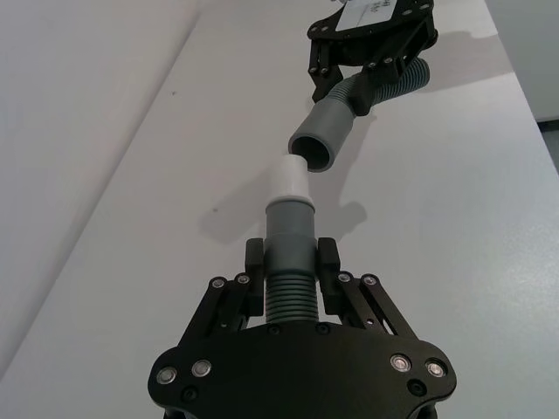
Question: What's the depth of the surface at x=327, y=394 in this frame? In millimeters, please.
Answer: Around 89 millimeters

Question: In this photo, does the surface at x=515, y=168 lie less than 450 millimeters from the point the shot was taken from? Yes or no?
Answer: Yes

Question: Need depth of the surface at x=458, y=361 from the camera. In millimeters, please.
Answer: Around 238 millimeters

Question: How far from the camera would you say the surface at x=53, y=228 is? In millimeters, please.
Answer: Around 392 millimeters

Question: Tell me how much more distant the surface at x=322, y=33 is than the surface at x=294, y=228. In millimeters, please.
Answer: Around 91 millimeters

Question: How far away does the surface at x=444, y=282 sit from the point where this was shot? In millimeters, please.
Answer: Around 277 millimeters

